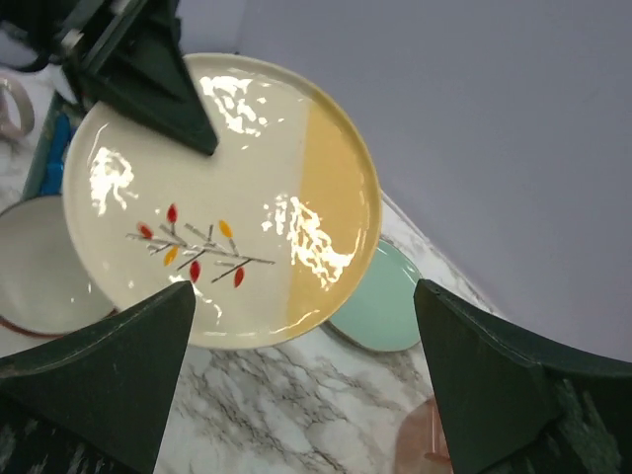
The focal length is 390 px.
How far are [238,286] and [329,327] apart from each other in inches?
11.40

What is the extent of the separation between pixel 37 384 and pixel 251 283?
17.8 cm

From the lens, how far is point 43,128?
515mm

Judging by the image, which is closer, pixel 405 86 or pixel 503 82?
pixel 503 82

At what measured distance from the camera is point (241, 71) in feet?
0.917

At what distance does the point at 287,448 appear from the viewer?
0.400 m

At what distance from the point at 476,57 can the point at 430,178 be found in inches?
7.92

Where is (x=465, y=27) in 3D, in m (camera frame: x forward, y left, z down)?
(0.552, -0.211, -0.305)

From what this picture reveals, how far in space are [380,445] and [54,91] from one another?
2.153ft

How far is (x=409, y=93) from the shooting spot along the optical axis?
648 millimetres

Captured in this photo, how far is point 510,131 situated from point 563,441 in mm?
587

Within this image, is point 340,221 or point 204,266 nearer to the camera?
point 204,266

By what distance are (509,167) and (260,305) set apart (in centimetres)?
49.2

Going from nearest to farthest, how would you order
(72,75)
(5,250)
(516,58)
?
(72,75) < (5,250) < (516,58)

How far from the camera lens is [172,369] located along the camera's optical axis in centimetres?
12.8

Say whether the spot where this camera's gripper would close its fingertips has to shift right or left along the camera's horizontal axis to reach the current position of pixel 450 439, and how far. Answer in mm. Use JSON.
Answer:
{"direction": "right", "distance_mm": 44}

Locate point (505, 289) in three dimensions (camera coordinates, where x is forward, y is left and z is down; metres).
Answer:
(0.655, -0.317, 0.086)

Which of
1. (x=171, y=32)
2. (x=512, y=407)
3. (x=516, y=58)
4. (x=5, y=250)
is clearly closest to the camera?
(x=512, y=407)

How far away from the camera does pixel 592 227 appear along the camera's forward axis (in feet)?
1.744

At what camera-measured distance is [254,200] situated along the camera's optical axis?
26.5cm

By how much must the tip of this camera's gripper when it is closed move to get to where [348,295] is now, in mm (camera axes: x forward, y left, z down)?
(106, -25, 17)

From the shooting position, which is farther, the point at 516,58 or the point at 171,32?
the point at 516,58

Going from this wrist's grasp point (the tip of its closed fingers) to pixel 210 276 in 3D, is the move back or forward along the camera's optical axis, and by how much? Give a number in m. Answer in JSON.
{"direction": "forward", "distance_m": 0.092}

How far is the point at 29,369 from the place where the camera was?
0.235ft

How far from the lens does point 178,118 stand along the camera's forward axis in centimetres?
24.7

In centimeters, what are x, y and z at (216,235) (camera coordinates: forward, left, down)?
(25.1, 6.6, -0.2)

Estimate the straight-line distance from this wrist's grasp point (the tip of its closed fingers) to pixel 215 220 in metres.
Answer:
0.125
